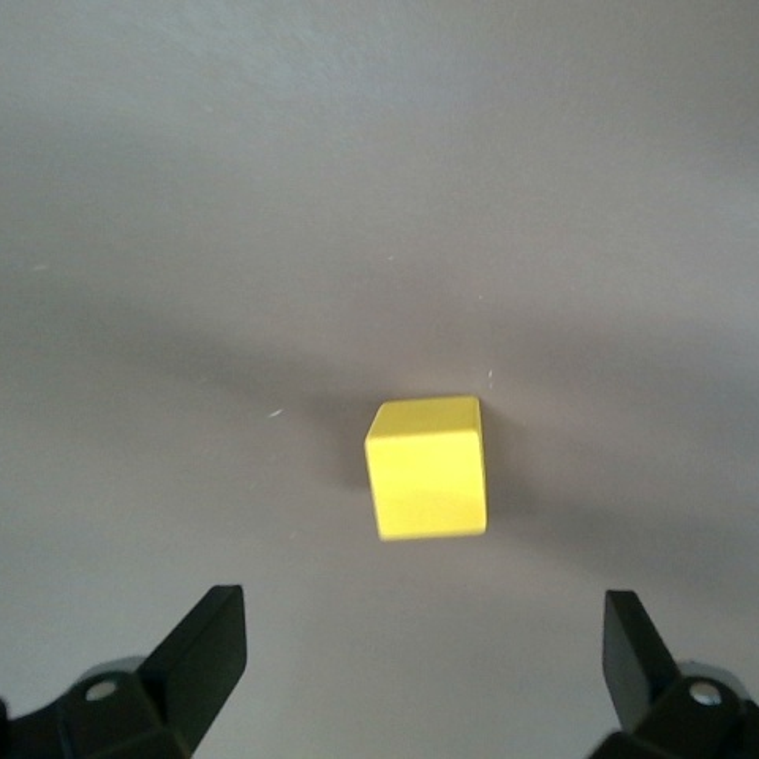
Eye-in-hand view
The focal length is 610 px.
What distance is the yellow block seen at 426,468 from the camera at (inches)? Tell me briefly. The distance from the camera to the yellow block seen at 426,468 is 10.5in.
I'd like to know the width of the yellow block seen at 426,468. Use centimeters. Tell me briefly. The yellow block seen at 426,468 is approximately 5.1cm in width.
